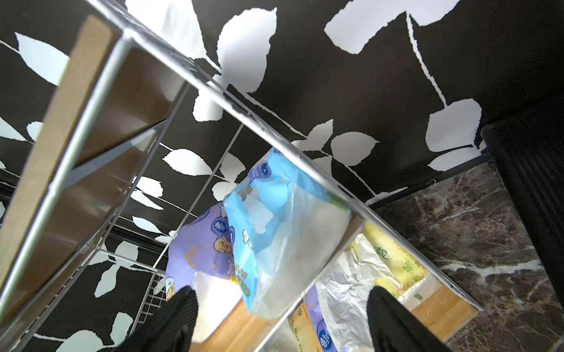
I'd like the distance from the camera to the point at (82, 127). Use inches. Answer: Around 3.2 inches.
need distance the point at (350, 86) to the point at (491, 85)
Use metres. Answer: Around 0.177 metres.
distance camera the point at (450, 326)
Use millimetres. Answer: Around 250 millimetres.
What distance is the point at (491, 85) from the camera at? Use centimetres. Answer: Around 26.5 centimetres.
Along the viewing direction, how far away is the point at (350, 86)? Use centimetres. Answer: Around 28.4 centimetres.
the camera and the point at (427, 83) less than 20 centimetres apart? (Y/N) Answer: N.
